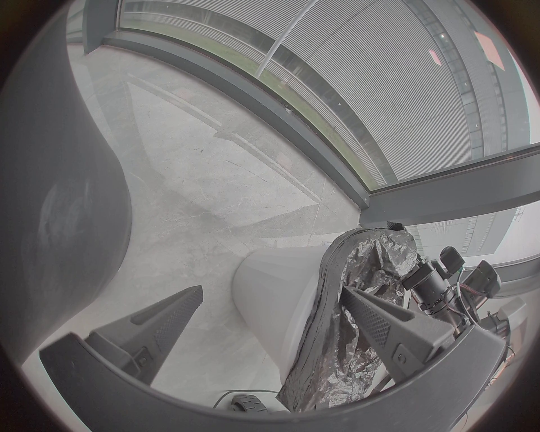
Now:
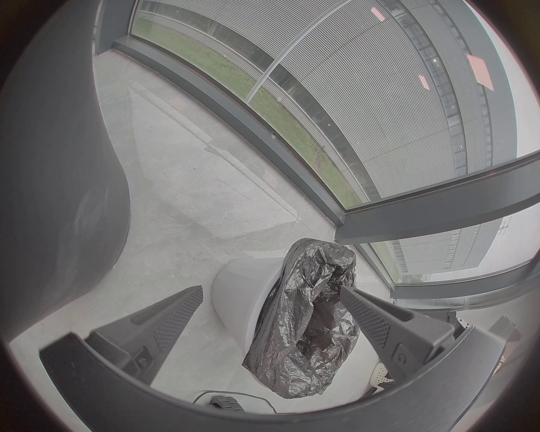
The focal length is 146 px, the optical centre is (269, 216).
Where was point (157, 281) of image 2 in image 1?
[169, 282]
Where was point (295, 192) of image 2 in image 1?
[316, 172]
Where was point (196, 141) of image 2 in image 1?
[201, 121]
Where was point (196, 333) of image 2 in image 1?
[216, 334]
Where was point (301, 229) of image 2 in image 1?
[325, 213]
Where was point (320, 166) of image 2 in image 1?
[342, 142]
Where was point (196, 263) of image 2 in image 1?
[211, 259]
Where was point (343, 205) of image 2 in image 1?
[367, 185]
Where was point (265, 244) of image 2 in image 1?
[287, 232]
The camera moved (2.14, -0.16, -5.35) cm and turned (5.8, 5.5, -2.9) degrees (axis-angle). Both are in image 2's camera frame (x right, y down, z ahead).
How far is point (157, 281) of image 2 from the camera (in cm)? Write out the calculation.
Match in image 1: (169, 282)
Lens distortion: too large to triangulate
Estimated depth: about 25.8 cm
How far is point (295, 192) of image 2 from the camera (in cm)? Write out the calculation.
Match in image 1: (316, 172)
Lens distortion: small
Without the rotation = (316, 172) rotated by (-5.8, -5.5, 2.9) degrees = (302, 191)
Disparity in x = 302 - 295 = 7 px, too small to triangulate
Estimated depth: about 57.8 cm
